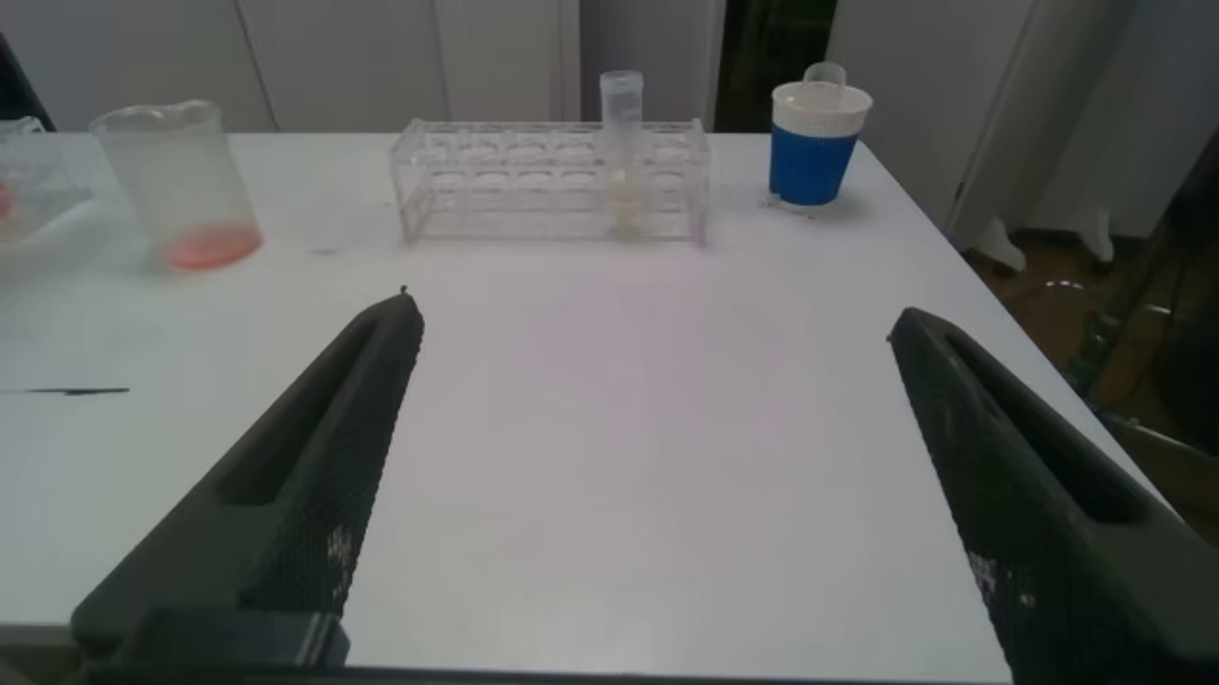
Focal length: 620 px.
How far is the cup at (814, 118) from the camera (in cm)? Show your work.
Physical size ≈ 11.7 cm
Endpoints: (782, 203), (835, 64)
Apparent size = √((835 - 782)² + (203 - 64)²) = 149 px
Distance = focal length × physical size / apparent size = 620 × 11.7 / 149 = 48.7 cm
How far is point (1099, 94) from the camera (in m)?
1.59
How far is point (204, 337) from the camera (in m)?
0.40
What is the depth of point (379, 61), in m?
1.32
